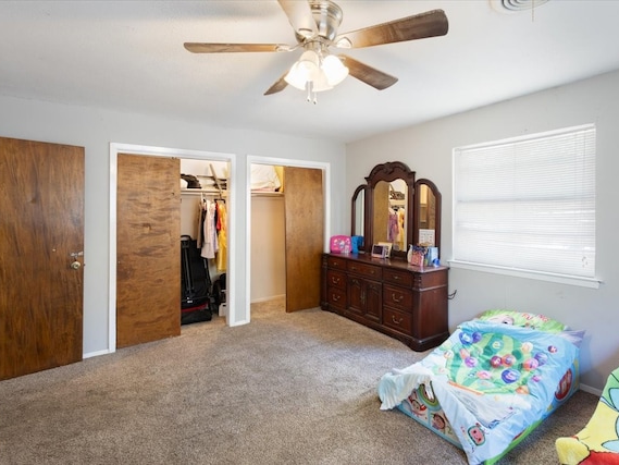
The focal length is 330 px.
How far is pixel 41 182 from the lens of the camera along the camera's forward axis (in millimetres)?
2962

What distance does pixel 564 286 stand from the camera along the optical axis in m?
2.63

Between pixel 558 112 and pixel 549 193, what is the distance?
0.66 m

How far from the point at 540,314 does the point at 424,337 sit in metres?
1.04

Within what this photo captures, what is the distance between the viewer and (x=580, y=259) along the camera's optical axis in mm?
2586

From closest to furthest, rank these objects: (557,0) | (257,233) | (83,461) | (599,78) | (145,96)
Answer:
(557,0), (83,461), (599,78), (145,96), (257,233)

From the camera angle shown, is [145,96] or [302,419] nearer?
[302,419]

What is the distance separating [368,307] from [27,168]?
357 centimetres

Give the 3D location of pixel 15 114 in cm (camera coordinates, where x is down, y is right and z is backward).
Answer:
(-103, -256, -299)

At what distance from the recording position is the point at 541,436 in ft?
6.63

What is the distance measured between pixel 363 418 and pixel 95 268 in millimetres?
2857

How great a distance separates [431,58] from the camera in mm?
2175

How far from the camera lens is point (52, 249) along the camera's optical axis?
3.01m

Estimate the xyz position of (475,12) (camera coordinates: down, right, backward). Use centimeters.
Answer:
(-113, 86, -167)

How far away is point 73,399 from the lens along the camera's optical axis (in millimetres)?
2532

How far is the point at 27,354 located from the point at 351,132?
13.0 feet

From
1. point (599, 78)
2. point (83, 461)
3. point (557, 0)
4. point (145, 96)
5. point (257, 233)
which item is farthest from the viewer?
point (257, 233)

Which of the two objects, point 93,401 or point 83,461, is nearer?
point 83,461

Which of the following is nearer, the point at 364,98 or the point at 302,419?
the point at 302,419

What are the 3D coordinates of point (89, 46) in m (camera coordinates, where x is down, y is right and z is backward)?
(-1.15, -1.36, -2.10)

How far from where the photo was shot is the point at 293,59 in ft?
7.25

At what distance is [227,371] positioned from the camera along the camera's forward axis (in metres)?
2.93

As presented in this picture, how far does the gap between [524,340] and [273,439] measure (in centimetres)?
195
